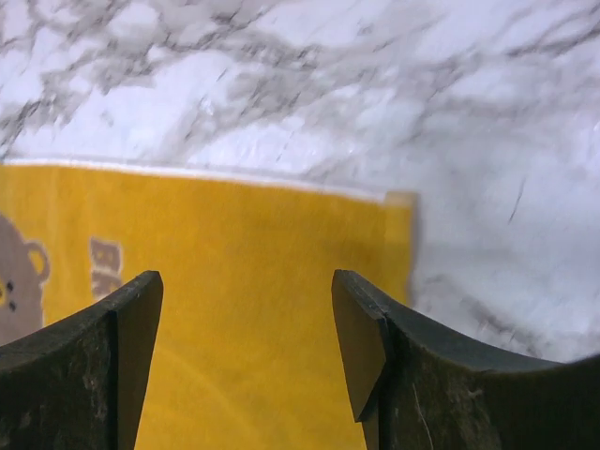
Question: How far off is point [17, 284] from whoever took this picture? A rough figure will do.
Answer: 35 cm

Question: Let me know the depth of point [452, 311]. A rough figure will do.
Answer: 20 cm

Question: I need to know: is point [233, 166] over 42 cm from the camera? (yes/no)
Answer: no

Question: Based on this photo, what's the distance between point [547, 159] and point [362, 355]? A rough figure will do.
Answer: 12 cm

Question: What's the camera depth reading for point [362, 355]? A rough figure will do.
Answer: 11 cm

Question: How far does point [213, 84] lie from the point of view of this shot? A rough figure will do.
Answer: 23 cm

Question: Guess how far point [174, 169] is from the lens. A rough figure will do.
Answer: 25 cm

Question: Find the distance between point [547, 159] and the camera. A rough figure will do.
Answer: 17 cm

